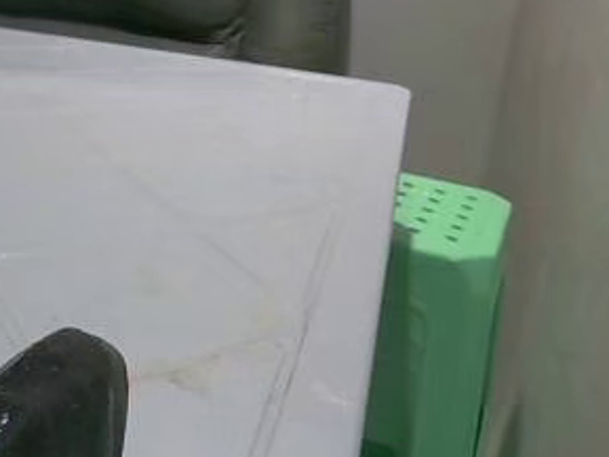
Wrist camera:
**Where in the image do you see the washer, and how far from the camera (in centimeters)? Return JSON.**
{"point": null, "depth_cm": null}

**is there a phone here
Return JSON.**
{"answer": false}

